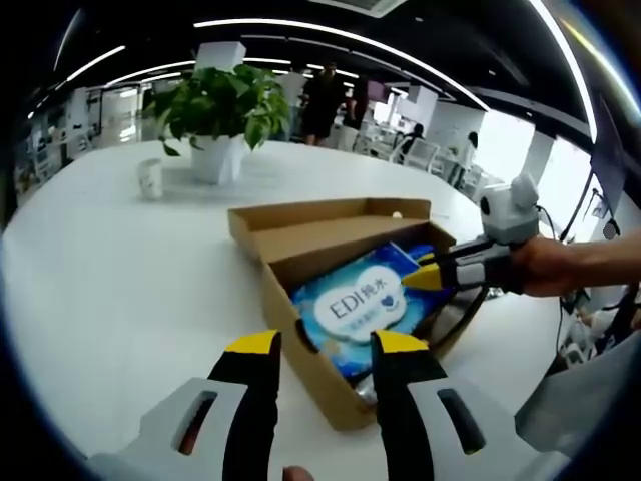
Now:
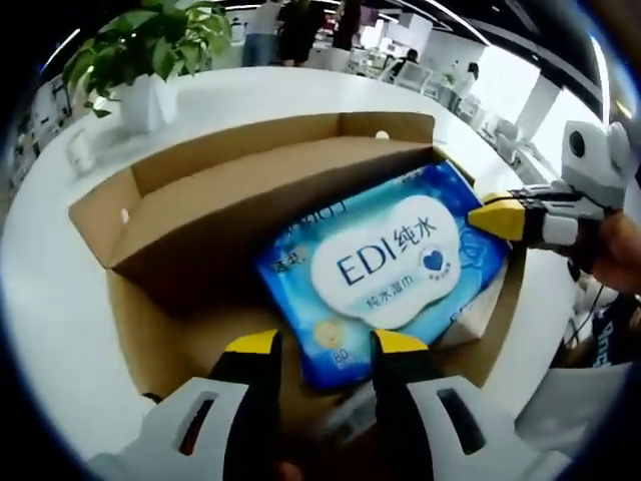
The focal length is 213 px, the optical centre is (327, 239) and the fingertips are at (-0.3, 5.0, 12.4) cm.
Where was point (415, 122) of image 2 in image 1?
[419, 205]
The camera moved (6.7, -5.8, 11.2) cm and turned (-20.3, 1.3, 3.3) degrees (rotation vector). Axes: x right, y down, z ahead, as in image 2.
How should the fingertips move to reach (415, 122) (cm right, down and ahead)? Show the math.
In image 1: (419, 205)
Lens distortion: too large to triangulate
Depth ≈ 20.9 cm
Right of the camera ≈ 10.3 cm
Down from the camera ≈ -13.8 cm
From the fingertips = (right, down, depth) − fingertips = (10.3, -13.8, 20.9) − (-0.3, 5.0, 12.4) = (10.6, -18.8, 8.5) cm
Between the fingers? no
